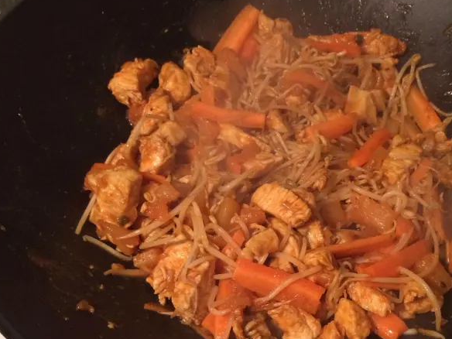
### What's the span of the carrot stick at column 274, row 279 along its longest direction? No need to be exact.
5 centimetres

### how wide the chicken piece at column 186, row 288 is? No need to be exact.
4 centimetres

